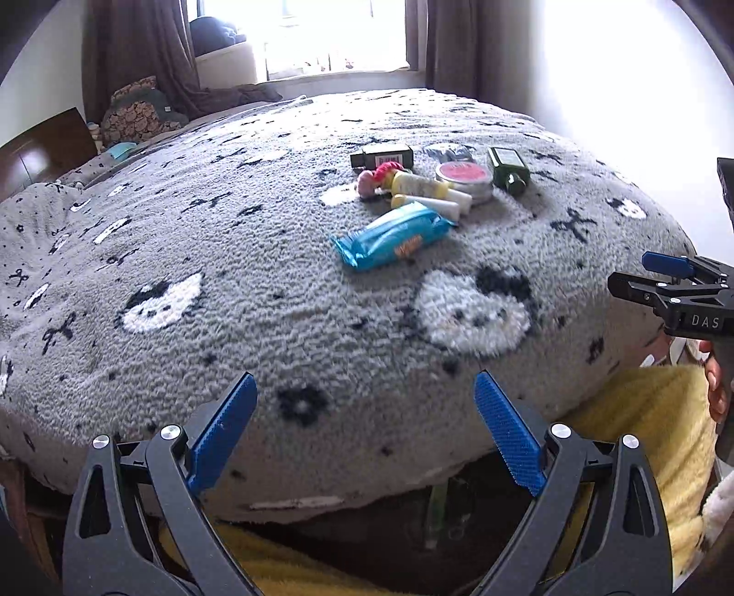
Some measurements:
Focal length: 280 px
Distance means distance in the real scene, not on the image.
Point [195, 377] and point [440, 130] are 581 millimetres apart.
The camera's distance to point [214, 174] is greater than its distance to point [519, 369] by 243 millimetres.
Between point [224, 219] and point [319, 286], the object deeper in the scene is point [224, 219].
